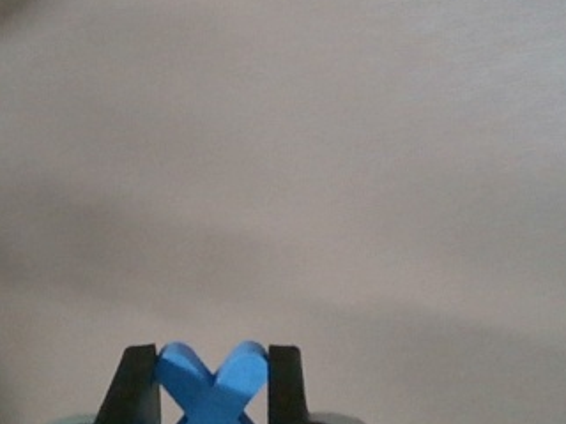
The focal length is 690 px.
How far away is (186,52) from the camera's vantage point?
231 mm

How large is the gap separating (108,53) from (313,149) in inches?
3.11

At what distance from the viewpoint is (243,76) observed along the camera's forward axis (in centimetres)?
23.4

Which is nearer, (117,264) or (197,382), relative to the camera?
(197,382)

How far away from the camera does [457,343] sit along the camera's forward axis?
0.867 ft

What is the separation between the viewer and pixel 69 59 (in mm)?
231

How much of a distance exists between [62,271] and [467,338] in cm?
15.2

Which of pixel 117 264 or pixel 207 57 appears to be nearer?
pixel 207 57

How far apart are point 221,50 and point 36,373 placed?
5.55 inches

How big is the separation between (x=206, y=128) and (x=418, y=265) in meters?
0.09

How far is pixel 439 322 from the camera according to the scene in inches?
10.30

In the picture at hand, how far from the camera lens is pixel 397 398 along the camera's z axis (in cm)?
26.9

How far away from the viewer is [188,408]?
15.0 cm

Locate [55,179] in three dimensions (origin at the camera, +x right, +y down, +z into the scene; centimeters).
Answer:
(-8.2, -1.2, 24.3)

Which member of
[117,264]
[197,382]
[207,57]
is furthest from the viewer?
[117,264]

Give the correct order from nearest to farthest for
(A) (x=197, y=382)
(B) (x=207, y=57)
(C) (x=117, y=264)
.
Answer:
(A) (x=197, y=382) → (B) (x=207, y=57) → (C) (x=117, y=264)

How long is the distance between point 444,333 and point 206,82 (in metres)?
0.13

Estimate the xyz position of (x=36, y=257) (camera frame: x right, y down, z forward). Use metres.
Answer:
(-0.091, 0.016, 0.251)

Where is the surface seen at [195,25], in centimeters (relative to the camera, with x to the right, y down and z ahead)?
(-3.0, -6.4, 22.8)

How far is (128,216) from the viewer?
0.25 meters

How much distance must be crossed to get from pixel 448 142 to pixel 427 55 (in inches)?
1.25

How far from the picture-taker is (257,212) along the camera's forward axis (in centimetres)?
24.7
